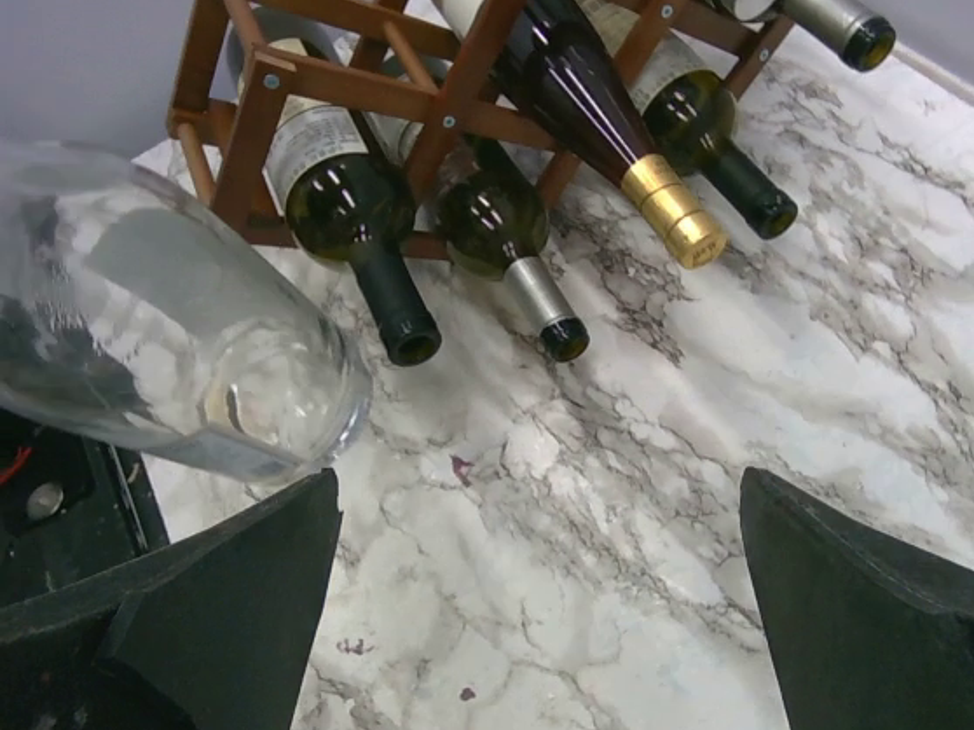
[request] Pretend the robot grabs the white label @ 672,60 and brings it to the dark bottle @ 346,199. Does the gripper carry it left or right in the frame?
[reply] left
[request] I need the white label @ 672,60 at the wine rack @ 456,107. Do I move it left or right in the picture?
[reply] left
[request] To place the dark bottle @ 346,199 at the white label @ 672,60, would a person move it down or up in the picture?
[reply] up
